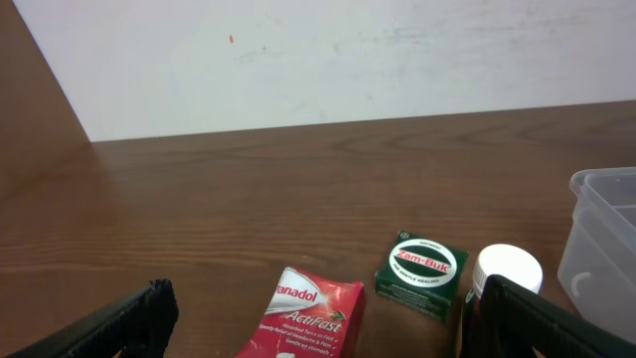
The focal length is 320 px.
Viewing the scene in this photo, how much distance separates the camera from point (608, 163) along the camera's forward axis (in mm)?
410

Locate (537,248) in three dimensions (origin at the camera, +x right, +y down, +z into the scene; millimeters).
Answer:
(210, 66, 308)

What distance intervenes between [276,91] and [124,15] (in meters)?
0.290

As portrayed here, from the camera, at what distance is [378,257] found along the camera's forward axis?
32.1 centimetres

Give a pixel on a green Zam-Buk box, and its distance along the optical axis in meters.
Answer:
[422, 269], 0.270 meters

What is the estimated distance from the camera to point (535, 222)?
13.23 inches

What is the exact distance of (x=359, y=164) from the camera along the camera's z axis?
47.9cm

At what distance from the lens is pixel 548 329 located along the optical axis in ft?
0.222

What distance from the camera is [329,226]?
0.369 m

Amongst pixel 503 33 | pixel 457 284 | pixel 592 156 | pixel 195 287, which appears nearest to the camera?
pixel 457 284

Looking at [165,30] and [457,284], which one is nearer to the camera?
[457,284]

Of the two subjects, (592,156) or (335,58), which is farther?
(335,58)

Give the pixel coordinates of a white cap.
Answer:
(507, 270)

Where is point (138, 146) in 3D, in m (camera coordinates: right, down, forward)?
(-0.358, -0.065, 0.637)

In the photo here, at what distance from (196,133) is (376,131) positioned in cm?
36.2

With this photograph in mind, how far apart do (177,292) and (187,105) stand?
43.0 cm

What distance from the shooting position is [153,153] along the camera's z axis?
1.967 ft

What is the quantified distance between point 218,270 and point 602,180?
0.336 meters

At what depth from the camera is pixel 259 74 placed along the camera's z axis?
588 mm

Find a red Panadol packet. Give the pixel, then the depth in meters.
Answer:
[309, 318], 0.232 meters
